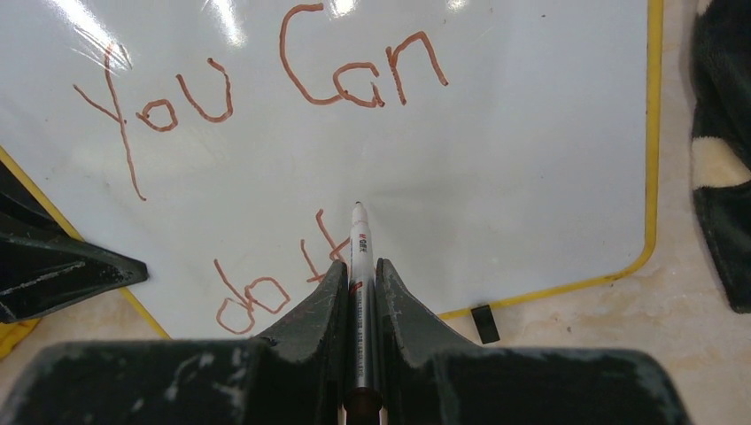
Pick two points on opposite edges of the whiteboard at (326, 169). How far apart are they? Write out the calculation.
True size ≈ 36.4 cm
Opposite edges: (21, 169), (646, 169)
Size in pixels = 646 − 21 = 625 px
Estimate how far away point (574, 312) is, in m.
0.28
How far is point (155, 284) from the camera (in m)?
0.27
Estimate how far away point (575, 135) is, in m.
0.21
